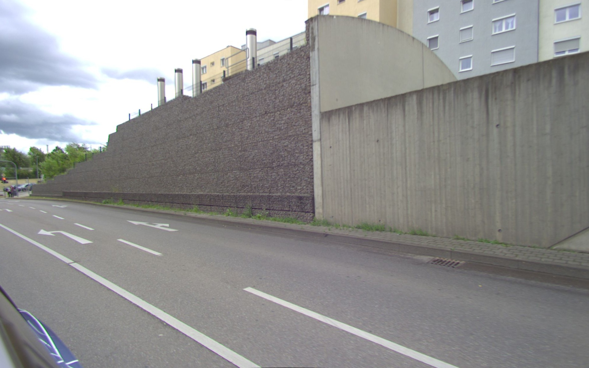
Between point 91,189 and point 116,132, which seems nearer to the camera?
point 116,132

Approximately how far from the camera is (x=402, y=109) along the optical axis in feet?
23.5

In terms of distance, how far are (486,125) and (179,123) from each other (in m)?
15.0

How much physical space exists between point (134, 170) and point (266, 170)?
47.0 ft

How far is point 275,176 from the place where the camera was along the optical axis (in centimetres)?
1076

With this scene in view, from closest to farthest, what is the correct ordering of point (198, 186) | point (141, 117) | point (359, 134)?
1. point (359, 134)
2. point (198, 186)
3. point (141, 117)

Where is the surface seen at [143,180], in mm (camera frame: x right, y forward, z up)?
(-9656, 20148, 166)

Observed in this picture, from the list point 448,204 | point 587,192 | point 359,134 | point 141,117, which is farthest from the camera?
point 141,117

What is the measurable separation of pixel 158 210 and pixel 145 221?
3510 mm

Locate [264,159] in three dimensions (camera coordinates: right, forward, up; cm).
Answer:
(-93, 1127, 86)

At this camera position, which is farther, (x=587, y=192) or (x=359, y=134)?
(x=359, y=134)

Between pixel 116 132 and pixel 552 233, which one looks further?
pixel 116 132

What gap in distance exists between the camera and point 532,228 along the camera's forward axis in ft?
18.2

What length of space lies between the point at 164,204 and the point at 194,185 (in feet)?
10.3

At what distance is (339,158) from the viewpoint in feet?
27.8

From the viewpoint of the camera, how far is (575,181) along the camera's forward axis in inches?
201

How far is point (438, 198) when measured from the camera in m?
6.67

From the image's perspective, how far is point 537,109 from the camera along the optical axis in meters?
5.39

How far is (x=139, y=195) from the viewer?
19.7 meters

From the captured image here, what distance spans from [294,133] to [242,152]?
3.04 m

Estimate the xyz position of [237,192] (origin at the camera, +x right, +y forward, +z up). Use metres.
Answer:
(-2.11, 12.37, -0.39)

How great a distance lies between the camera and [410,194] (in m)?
7.12

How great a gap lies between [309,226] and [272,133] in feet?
12.6
